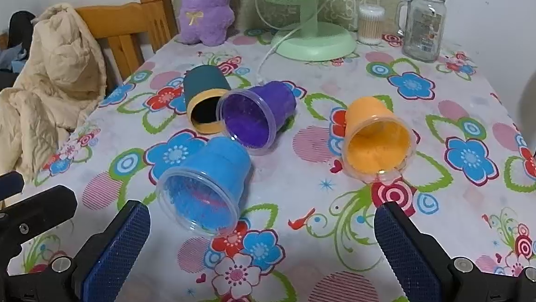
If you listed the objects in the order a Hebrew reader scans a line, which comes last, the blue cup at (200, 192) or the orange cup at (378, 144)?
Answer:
the blue cup
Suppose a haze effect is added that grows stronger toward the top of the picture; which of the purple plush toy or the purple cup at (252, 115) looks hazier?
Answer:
the purple plush toy
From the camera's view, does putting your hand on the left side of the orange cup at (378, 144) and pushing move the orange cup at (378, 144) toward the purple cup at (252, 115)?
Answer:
no
